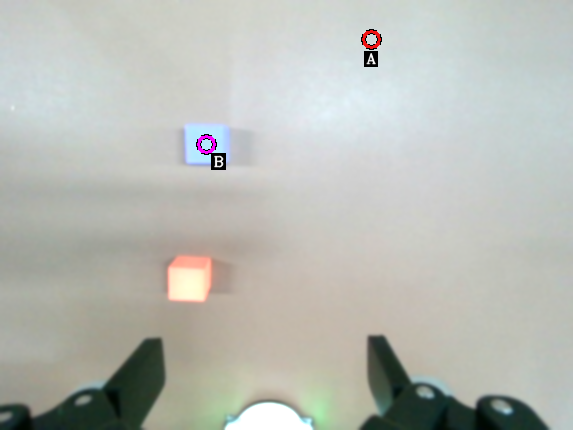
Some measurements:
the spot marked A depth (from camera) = 58 cm.
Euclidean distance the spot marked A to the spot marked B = 33 cm.
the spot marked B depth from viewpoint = 55 cm.
